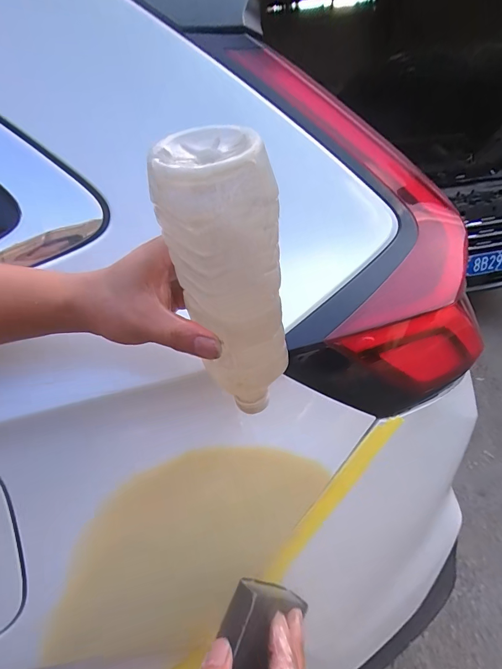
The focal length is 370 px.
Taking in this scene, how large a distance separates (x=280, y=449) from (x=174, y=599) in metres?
0.18

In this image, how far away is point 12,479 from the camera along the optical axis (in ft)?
1.07

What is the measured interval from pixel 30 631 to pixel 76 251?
34.8 cm

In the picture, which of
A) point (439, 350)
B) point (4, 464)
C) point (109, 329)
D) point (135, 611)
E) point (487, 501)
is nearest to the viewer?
point (109, 329)

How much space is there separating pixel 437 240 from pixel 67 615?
56.8cm

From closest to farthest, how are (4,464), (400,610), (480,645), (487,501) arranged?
(4,464), (400,610), (480,645), (487,501)

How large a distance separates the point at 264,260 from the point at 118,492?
281mm

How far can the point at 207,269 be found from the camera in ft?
0.66

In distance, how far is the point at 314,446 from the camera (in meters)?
0.41

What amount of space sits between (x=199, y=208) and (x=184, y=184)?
13 millimetres

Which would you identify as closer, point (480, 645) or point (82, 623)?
point (82, 623)

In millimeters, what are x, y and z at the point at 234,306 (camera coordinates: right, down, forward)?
(-10, -17, 218)

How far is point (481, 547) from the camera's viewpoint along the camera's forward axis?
133.9 cm

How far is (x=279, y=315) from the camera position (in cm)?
24.0

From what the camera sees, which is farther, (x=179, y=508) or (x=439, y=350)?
(x=439, y=350)

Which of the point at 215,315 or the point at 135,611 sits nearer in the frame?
the point at 215,315

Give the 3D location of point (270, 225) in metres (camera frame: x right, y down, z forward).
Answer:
(0.011, -0.059, 0.199)

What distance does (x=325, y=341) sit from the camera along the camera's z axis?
384 millimetres

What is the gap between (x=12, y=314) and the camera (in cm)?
26.4

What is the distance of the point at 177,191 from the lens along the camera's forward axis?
0.581ft

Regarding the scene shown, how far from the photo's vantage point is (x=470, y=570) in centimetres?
126.9

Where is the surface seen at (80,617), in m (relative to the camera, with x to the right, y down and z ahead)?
(-0.159, 0.264, 0.341)

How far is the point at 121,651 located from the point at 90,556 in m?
0.10
